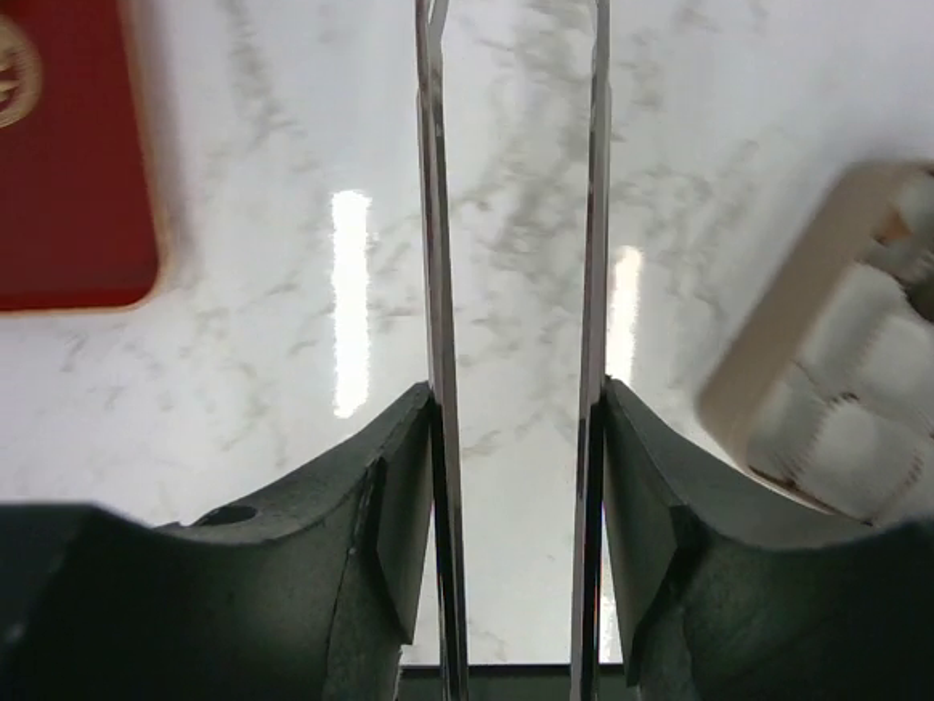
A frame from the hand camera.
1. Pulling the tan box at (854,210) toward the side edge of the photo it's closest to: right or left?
right
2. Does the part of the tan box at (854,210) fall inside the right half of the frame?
yes
